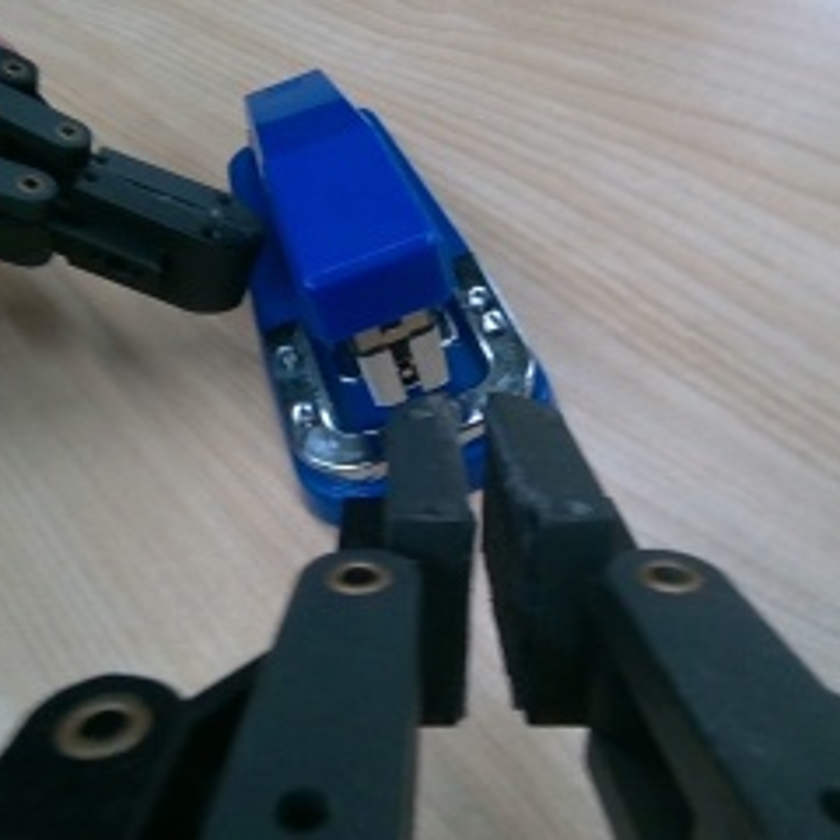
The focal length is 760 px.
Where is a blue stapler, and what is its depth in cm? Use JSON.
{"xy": [379, 313], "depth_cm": 13.6}
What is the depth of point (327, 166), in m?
0.148
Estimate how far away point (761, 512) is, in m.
0.143
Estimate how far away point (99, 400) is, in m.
0.198
